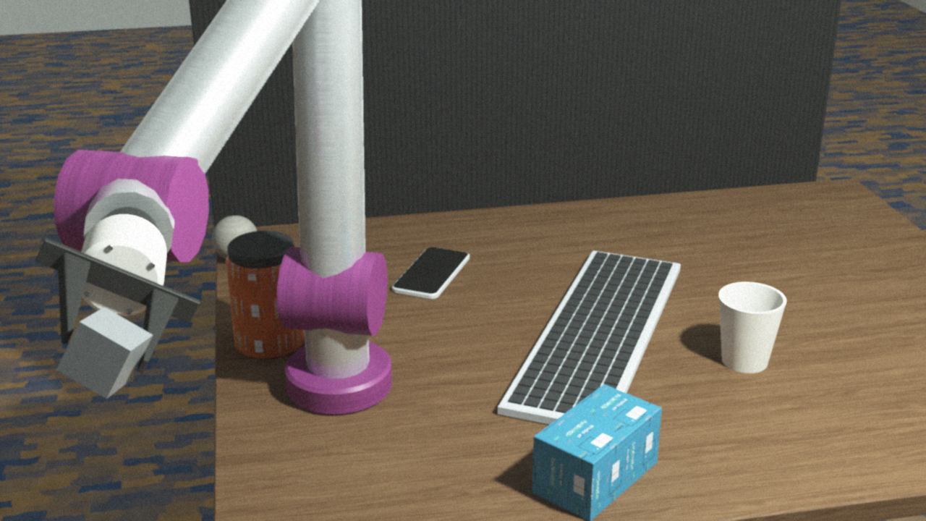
(1) Measure the straight-line distance from point [576, 416] to the block at [104, 352]. [metres] Digits only.
Solution: 0.58
(2) The keyboard at [592, 336]: less than 0.67 meters from camera?
Solution: Nope
(3) Does the phone at [430, 273] lie farther from the camera than point [342, 343]?
Solution: Yep
(4) Which one is deeper in the image, the block at [104, 352] or point [591, 367]?
Solution: point [591, 367]
(5) Give the depth of point [640, 338] relative to the camera. [metres] Digits only.
Solution: 1.46
(6) Let me know the depth of the cup at [749, 328]. [metres] Digits only.
Solution: 1.37
